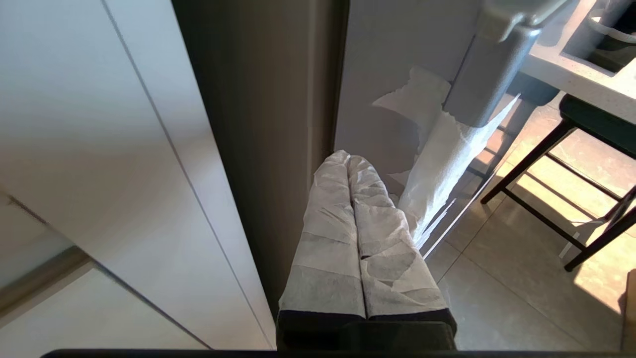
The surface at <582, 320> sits 108.4 centimetres from the camera.
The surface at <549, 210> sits 132.7 centimetres from the camera.
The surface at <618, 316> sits 109.1 centimetres from the camera.
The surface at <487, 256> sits 121.9 centimetres from the camera.
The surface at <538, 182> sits 140.6 centimetres from the camera.
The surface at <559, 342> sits 104.7 centimetres from the camera.
